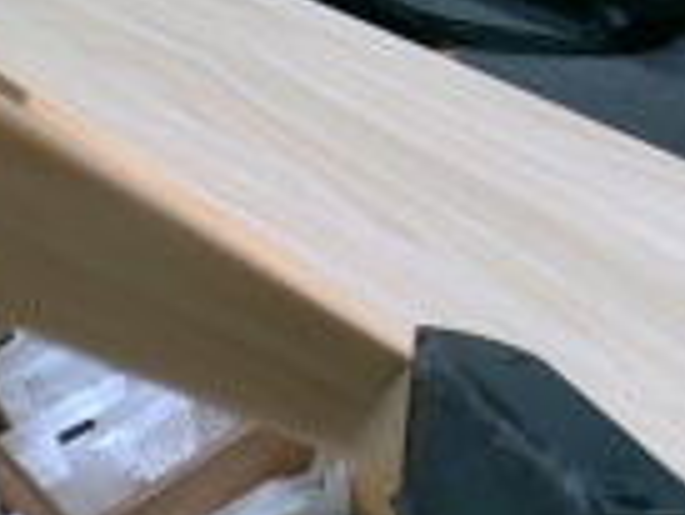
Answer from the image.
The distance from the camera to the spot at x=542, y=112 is 506 millimeters.
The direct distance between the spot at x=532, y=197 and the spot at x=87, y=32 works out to 244 millimeters.
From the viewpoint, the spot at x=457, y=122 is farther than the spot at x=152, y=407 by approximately 228 millimeters.
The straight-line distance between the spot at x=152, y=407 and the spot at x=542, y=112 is 288 millimeters.
